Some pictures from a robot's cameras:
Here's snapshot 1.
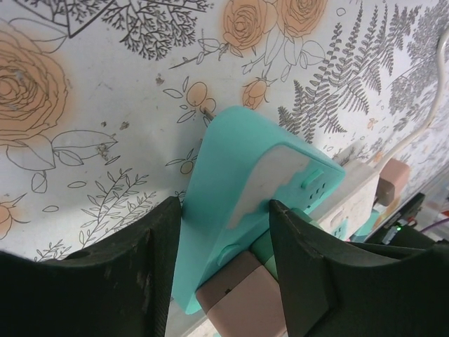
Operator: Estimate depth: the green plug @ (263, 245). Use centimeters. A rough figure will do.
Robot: 17
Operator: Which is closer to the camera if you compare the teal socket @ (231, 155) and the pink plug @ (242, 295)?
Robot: teal socket
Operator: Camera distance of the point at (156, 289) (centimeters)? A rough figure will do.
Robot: 10
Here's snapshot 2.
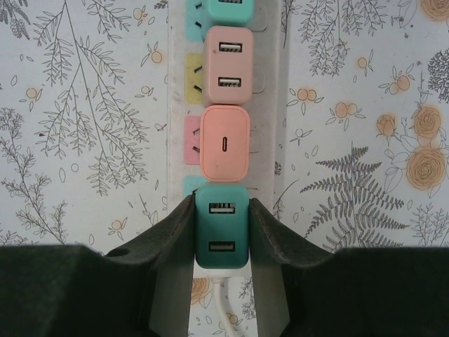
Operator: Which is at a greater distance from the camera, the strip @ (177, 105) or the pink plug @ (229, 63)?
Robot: strip
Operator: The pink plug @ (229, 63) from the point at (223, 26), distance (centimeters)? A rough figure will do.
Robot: 2
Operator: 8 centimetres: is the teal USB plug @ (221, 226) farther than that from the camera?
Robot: Yes.
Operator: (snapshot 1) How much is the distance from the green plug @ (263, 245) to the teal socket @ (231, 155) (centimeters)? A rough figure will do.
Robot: 7
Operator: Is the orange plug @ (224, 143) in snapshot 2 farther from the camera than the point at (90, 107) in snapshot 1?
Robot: Yes.
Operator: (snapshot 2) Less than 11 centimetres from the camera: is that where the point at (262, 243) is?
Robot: Yes.
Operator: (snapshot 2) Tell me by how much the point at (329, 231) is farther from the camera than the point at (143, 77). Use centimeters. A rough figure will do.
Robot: 3
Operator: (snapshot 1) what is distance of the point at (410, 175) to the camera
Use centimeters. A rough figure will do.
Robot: 43
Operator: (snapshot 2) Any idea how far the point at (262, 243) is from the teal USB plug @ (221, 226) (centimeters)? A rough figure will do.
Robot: 6
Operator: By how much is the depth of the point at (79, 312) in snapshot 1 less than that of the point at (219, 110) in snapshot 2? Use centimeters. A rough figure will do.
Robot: 9
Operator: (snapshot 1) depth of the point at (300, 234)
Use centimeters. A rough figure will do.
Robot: 9
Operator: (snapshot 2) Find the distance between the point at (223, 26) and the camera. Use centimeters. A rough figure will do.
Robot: 15
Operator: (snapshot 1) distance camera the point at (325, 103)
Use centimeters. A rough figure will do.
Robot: 21
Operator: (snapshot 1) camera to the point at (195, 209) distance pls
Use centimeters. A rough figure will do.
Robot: 14
